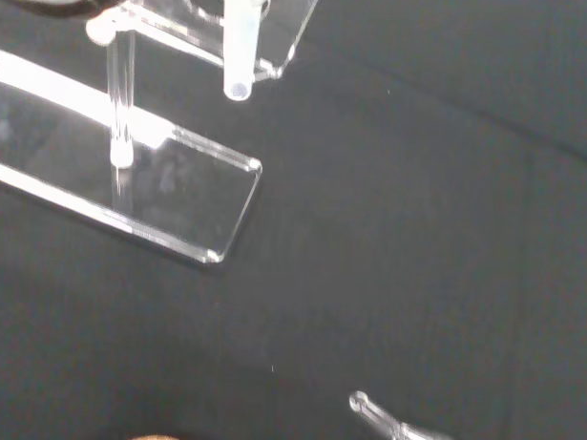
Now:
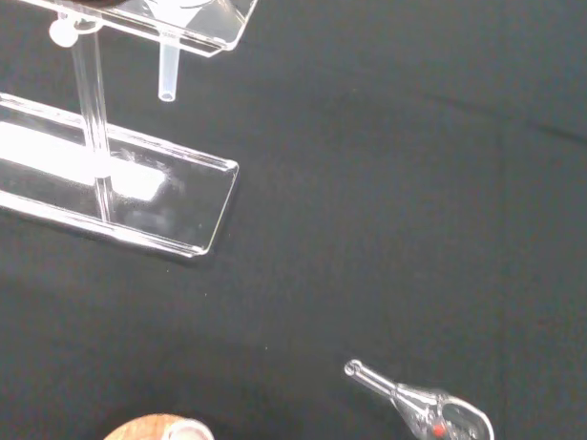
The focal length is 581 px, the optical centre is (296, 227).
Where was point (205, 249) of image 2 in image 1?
[221, 255]
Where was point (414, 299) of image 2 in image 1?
[429, 331]
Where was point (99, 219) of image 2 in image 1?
[115, 211]
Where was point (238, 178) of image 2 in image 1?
[260, 180]
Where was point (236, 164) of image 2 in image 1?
[259, 164]
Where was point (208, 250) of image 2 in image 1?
[224, 256]
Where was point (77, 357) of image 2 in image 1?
[80, 361]
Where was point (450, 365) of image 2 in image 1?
[457, 406]
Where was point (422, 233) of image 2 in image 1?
[445, 260]
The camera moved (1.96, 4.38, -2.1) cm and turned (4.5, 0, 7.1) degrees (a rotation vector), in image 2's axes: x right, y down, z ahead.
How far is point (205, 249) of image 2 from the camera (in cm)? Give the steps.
Same point in image 1: (221, 255)
Lens distortion: small
With the camera's turn undone = (221, 255) rotated by (-4.5, 0, -7.1) degrees = (227, 310)
Disparity in y = 310 - 249 = 61 px
Pixels from centre = 310 - 227 = 83 px
Depth = (focal length * move down - pixels from centre * move ahead) / disparity = (581 * 4.38 - 83 * (-2.1)) / 61 = (2544.78 - (-174.3)) / 61 = 2719.08 / 61 = 44.6 cm
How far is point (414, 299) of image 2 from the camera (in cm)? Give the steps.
Same point in image 1: (429, 331)
Lens distortion: small
With the camera's turn undone = (429, 331) rotated by (-4.5, 0, -7.1) degrees = (446, 361)
Disparity in y = 361 - 299 = 62 px
Pixels from centre = 361 - 227 = 134 px
Depth = (focal length * move down - pixels from centre * move ahead) / disparity = (581 * 4.38 - 134 * (-2.1)) / 62 = (2544.78 - (-281.4)) / 62 = 2826.18 / 62 = 45.6 cm
